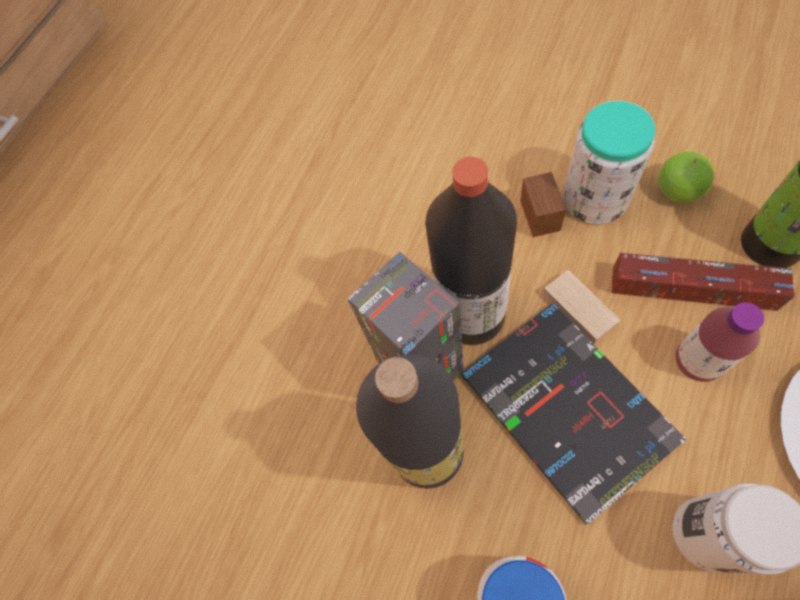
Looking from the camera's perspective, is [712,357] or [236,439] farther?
[236,439]

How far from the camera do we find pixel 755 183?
0.80 metres

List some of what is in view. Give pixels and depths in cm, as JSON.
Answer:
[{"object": "book", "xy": [572, 412], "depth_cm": 68.9}]

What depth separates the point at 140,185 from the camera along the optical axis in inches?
36.39

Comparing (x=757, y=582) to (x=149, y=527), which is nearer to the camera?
(x=757, y=582)

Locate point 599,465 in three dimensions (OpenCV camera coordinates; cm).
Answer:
(22.7, 18.8, 66.2)

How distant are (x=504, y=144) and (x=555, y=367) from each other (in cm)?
35.7

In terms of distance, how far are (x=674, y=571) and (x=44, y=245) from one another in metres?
0.96

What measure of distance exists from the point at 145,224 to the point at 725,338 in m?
0.80

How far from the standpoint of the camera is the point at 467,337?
72.7 cm

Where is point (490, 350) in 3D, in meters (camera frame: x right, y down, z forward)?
(0.114, 0.063, 0.732)

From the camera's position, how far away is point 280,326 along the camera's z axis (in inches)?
31.29

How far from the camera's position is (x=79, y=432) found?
30.15 inches

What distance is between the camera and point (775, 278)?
27.39 inches

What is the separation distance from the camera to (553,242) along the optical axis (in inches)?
31.45

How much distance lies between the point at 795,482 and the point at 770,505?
0.18m

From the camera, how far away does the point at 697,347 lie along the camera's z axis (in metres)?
0.65

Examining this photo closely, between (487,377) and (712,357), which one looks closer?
(712,357)
